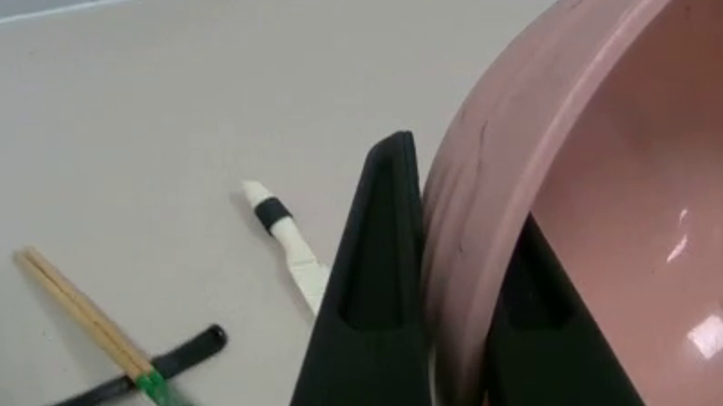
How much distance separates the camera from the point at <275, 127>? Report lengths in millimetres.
It's roughly 554 millimetres from the lens.

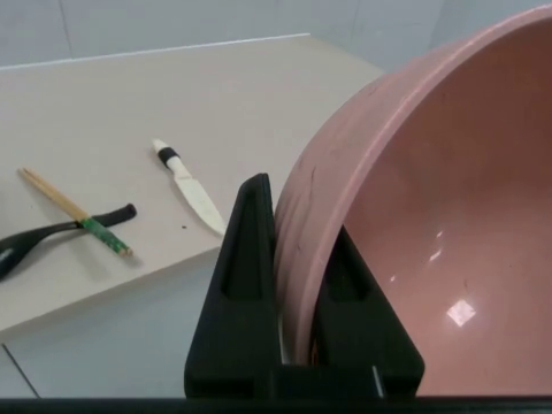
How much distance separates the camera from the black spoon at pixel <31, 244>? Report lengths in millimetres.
It's roughly 357 millimetres from the lens.

